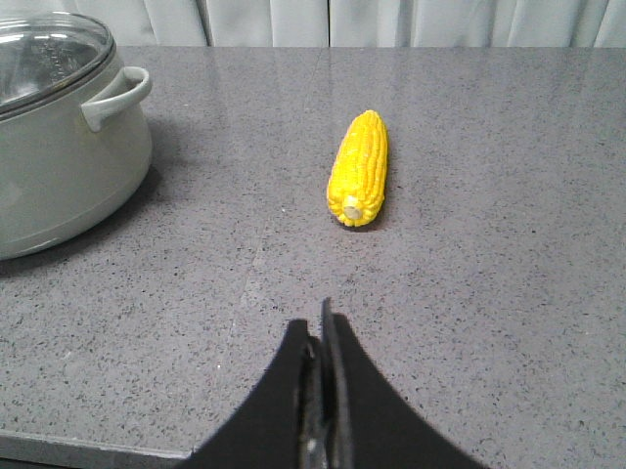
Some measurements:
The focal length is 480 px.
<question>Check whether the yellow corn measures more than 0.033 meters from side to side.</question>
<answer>Yes.</answer>
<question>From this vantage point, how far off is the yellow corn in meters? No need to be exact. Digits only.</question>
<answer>0.41</answer>
